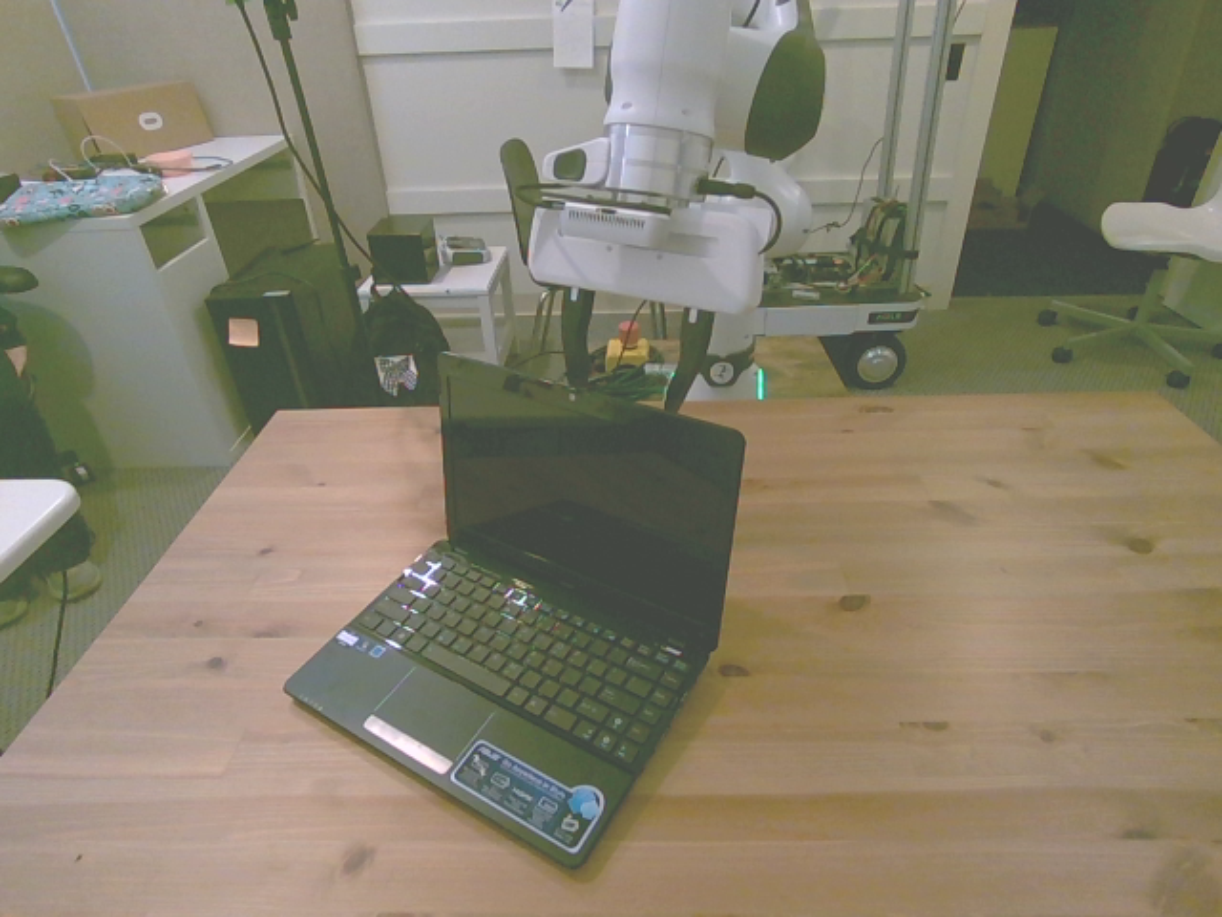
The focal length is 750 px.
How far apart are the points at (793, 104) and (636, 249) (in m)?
0.172
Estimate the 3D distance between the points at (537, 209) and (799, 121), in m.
0.224
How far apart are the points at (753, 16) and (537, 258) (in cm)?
33.8
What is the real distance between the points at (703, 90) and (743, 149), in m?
0.106
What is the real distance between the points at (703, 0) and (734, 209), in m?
0.140
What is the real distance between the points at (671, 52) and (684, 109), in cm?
3.8
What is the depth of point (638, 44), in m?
0.531
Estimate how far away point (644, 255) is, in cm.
58.9
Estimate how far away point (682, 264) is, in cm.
57.6
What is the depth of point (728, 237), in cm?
55.5
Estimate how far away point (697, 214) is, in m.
0.562
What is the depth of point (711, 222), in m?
0.558
